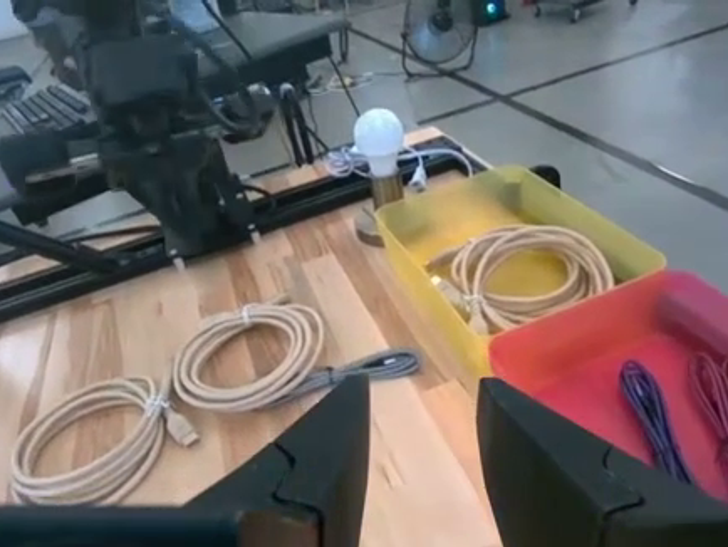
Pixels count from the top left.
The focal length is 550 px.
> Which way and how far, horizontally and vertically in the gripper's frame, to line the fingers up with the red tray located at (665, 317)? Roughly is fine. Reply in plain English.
To center the red tray located at (665, 317) on the tool axis, the gripper moves 24 centimeters right and 12 centimeters down.
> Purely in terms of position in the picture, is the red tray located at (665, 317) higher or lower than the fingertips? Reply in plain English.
The red tray located at (665, 317) is higher in the picture.
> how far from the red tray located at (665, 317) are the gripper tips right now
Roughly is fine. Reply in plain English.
The distance from the fingertips to the red tray located at (665, 317) is 43 centimeters.
